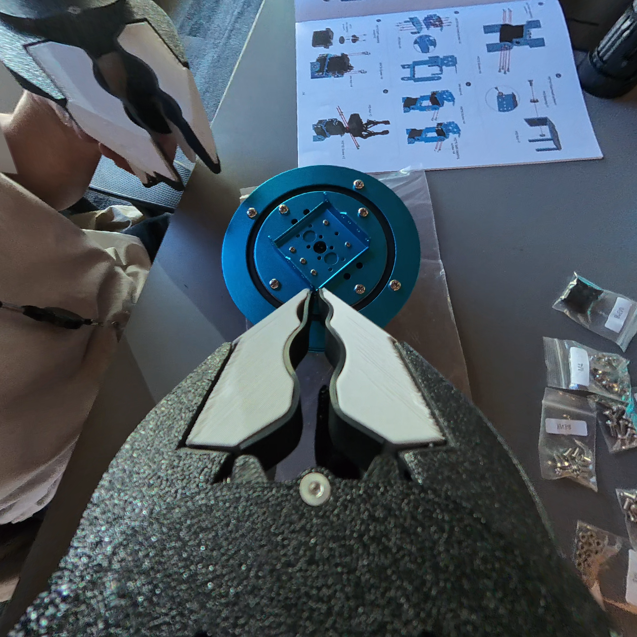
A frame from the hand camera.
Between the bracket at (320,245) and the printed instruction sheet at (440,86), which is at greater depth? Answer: I'd go with the printed instruction sheet.
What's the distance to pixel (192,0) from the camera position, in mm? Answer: 1452 mm.
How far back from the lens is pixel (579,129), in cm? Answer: I'd estimate 26.0 cm.
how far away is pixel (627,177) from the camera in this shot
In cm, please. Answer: 24.5 cm or so.
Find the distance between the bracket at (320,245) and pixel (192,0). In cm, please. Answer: roughly 222.7 cm
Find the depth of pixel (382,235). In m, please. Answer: The camera is 0.163 m from pixel (382,235).
